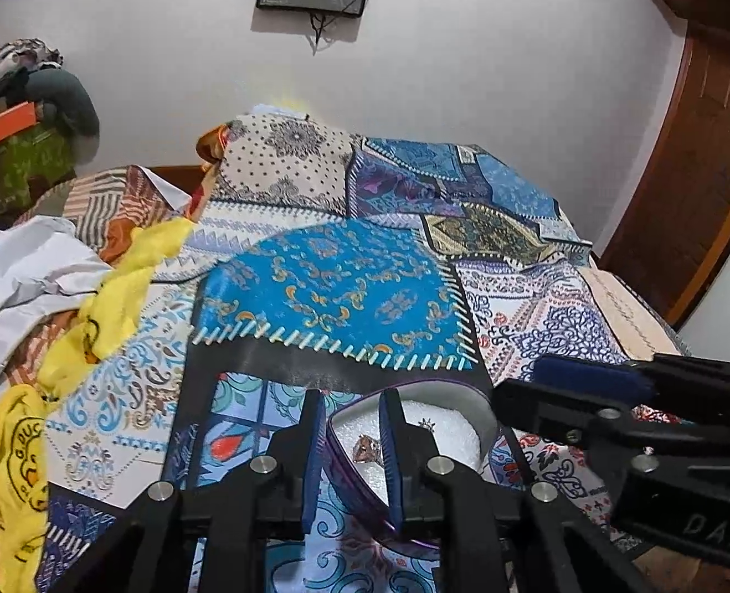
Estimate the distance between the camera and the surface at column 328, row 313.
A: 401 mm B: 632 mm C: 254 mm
C

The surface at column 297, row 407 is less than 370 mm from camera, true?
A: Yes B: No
A

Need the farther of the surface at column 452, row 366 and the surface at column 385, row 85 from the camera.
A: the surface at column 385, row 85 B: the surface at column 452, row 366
A

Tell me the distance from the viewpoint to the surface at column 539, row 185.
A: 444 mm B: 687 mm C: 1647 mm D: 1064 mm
C

